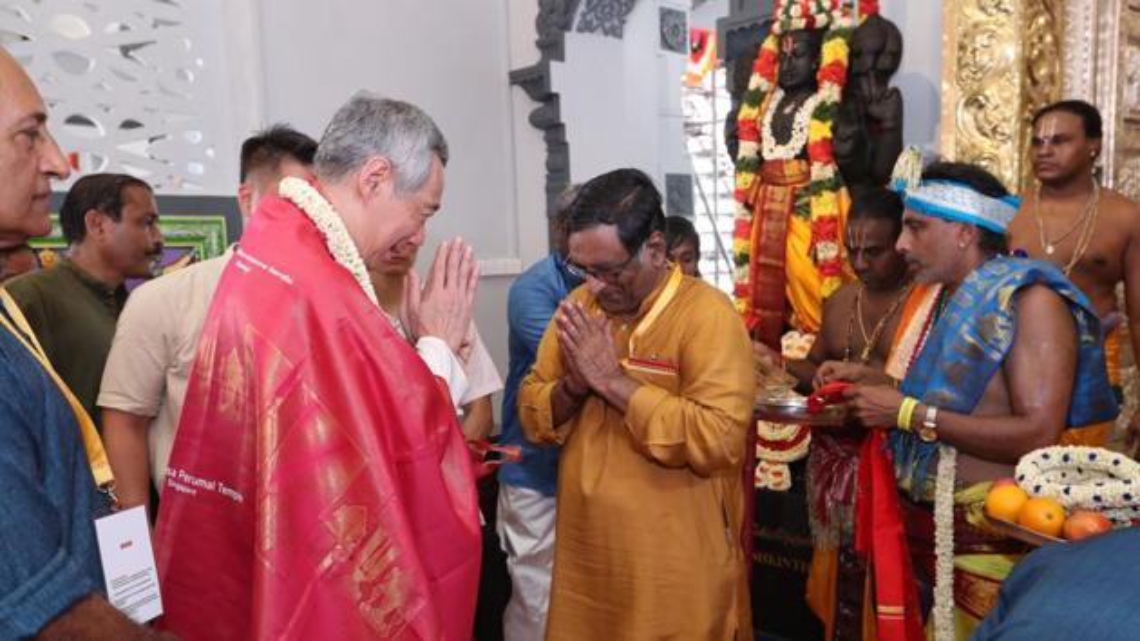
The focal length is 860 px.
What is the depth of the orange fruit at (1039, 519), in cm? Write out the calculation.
Endpoints: (1020, 509), (1065, 521)
Real size ≈ 9.1 cm
Apparent size = √((1065 - 1020)² + (521 - 509)²) = 47 px
Distance = focal length × real size / apparent size = 860 × 9.1 / 47 = 166.5 cm
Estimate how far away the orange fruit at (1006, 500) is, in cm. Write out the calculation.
Endpoints: (1012, 480), (992, 518)
Real size ≈ 8.8 cm
Apparent size = √((1012 - 992)² + (518 - 480)²) = 43 px
Distance = focal length × real size / apparent size = 860 × 8.8 / 43 = 176.0 cm
